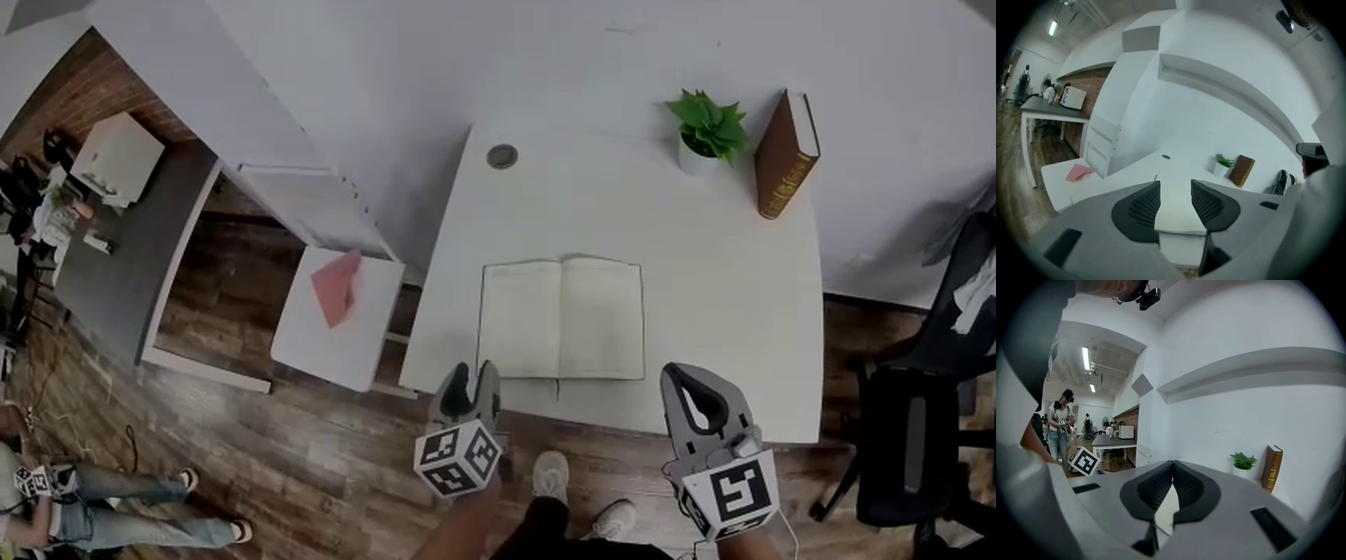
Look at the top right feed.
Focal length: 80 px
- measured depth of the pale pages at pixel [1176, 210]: 18.9 cm
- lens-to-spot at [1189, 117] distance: 63.9 cm
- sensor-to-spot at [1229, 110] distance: 59.0 cm
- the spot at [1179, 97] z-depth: 63.9 cm
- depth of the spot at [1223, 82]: 55.2 cm
